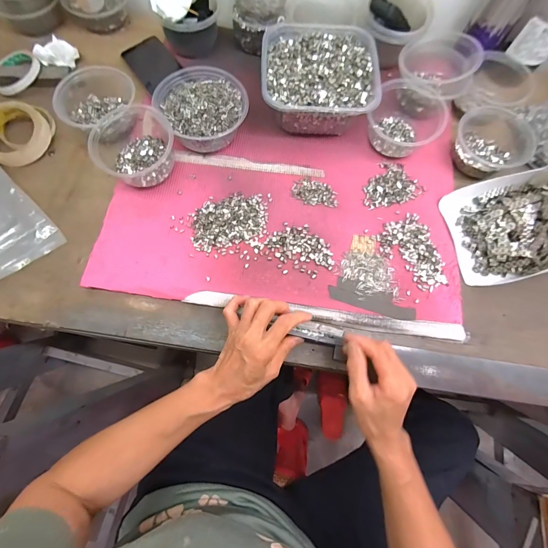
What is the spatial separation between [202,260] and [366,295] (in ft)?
0.770

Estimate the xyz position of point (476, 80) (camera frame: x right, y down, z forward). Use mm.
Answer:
(381, -364, 567)

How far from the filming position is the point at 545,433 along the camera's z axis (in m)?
0.700

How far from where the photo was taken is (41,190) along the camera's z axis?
453mm

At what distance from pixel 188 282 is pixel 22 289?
22.0 centimetres

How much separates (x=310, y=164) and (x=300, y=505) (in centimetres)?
56.2

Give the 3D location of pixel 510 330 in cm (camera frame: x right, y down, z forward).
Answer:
(33.1, 7.9, 42.2)

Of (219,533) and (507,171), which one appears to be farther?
(507,171)

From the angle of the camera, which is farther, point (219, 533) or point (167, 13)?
point (167, 13)

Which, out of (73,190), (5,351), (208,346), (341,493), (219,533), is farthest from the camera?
(5,351)

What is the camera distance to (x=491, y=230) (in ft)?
1.448

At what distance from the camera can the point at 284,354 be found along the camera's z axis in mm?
378

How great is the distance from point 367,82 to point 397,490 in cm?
54.2

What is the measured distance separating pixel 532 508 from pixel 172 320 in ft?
1.845

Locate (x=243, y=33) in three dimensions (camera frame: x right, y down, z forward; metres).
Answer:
(-0.052, -0.409, 0.514)

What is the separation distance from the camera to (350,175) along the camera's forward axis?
0.483 m

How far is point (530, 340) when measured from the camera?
421mm

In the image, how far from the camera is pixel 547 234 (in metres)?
0.422

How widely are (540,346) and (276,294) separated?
0.375 m

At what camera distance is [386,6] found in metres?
0.460

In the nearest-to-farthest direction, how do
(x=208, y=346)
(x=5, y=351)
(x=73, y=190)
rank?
(x=208, y=346), (x=73, y=190), (x=5, y=351)

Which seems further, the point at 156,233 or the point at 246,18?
the point at 246,18

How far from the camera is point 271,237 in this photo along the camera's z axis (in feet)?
1.448
